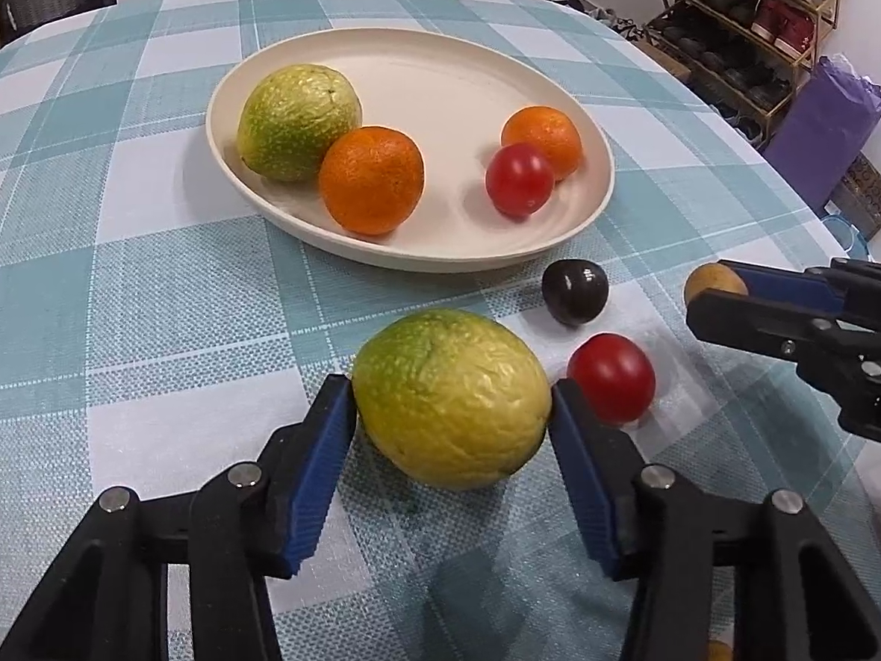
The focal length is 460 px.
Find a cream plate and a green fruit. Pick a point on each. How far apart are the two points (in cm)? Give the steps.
Cream plate: at (449, 93), depth ≈ 26.2 cm
Green fruit: at (453, 397), depth ≈ 9.8 cm
Gap in the image plane ≈ 13.2 cm
Depth gap = 26.2 - 9.8 = 16.4 cm
Straight-line distance = sqrt(gap in the image plane^2 + depth gap^2) = sqrt(13.2^2 + 16.4^2) = 21.1 cm
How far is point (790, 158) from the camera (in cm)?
116.8
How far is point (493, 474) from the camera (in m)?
0.103
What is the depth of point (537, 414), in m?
0.105
